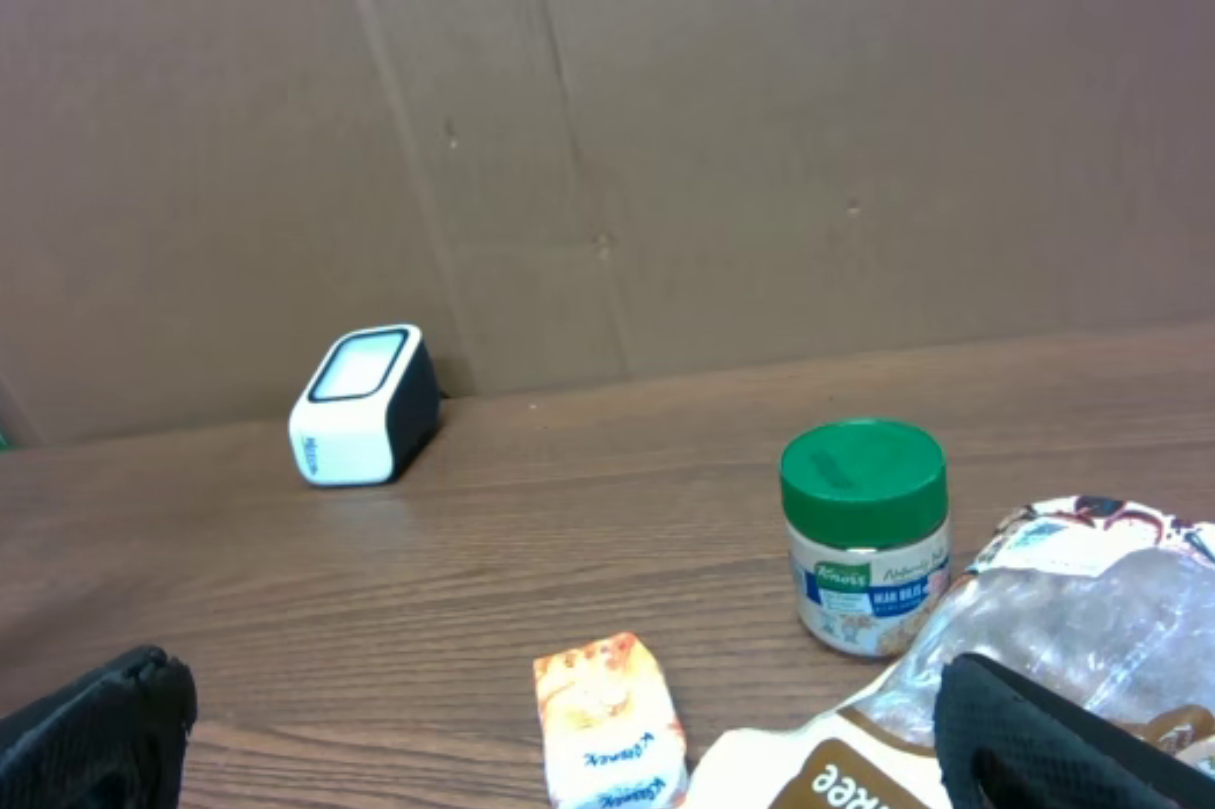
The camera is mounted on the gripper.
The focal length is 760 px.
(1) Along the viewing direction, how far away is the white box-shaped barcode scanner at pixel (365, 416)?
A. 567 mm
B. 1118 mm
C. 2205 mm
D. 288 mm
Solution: A
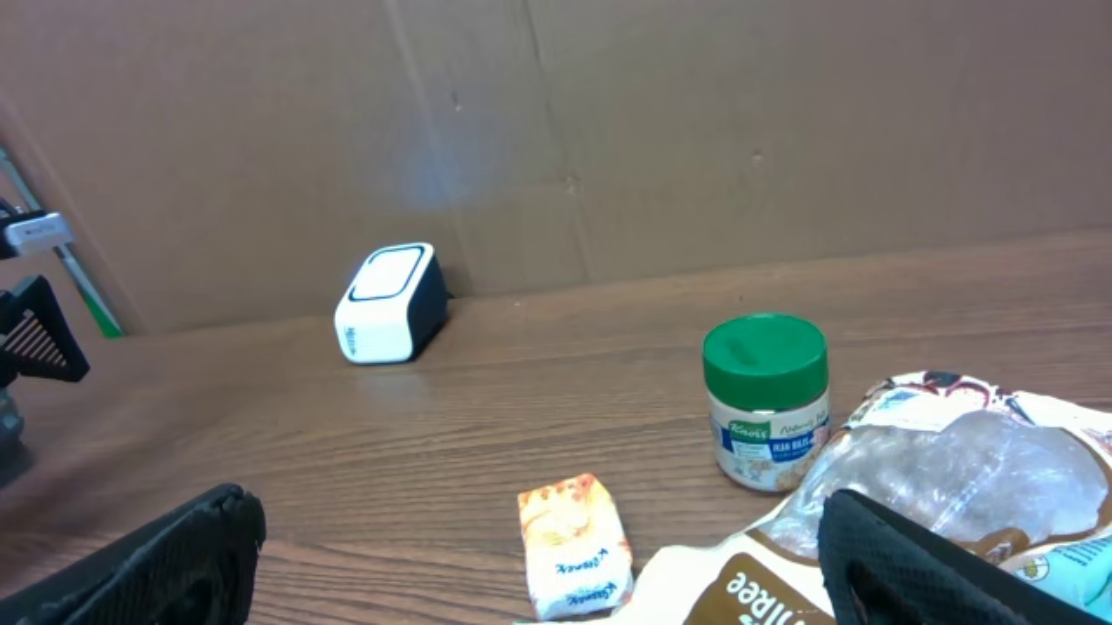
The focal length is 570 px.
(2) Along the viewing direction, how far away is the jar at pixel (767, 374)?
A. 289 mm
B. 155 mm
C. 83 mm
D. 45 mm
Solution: A
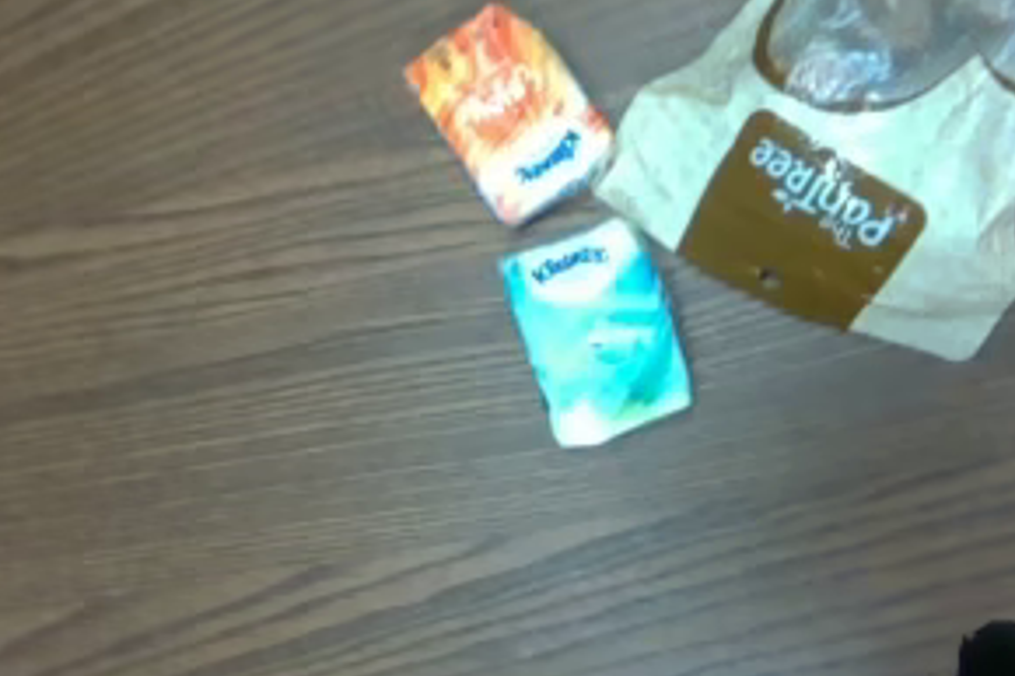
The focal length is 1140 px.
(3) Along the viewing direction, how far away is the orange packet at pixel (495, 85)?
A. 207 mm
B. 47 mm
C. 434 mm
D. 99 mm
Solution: C
